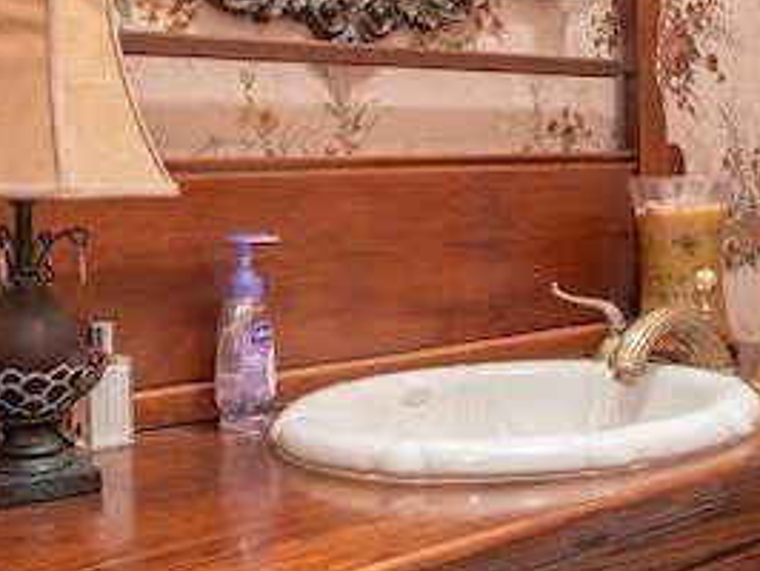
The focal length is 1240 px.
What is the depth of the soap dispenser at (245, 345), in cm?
111.5
